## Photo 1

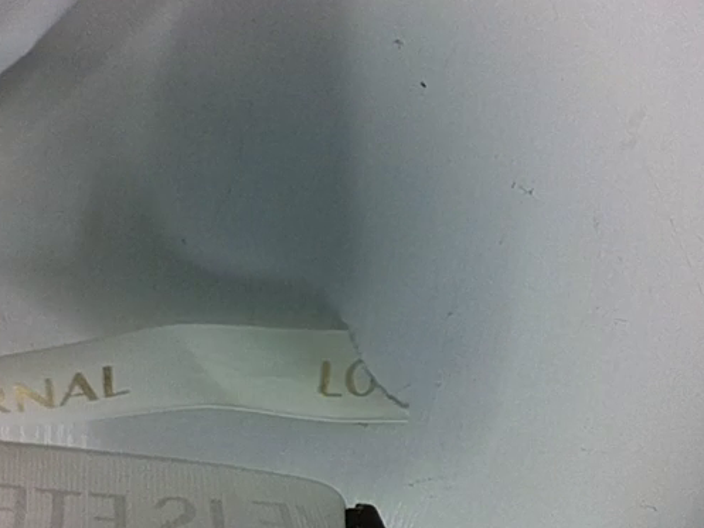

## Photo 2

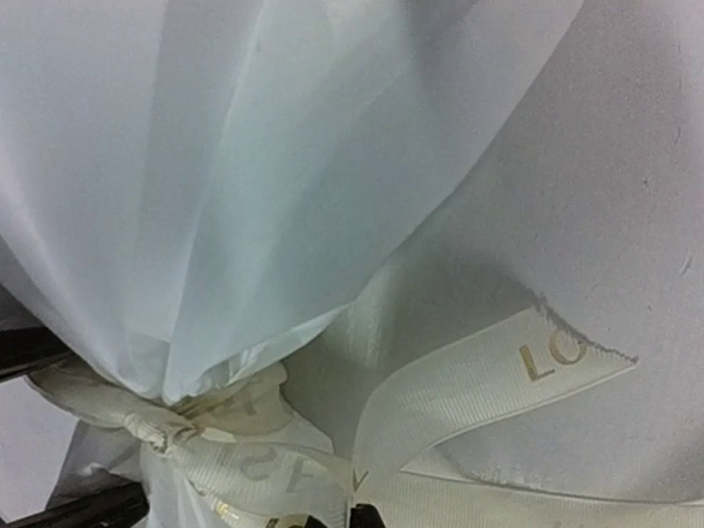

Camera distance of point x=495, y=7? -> 11.3 centimetres
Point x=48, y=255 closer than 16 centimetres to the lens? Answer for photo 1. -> Yes
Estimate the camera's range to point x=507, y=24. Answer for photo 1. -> 12.9 centimetres
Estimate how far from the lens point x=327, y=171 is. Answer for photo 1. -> 11.9 centimetres
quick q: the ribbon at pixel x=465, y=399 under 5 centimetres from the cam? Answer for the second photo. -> No
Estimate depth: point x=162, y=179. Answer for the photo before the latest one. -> 11.0 centimetres
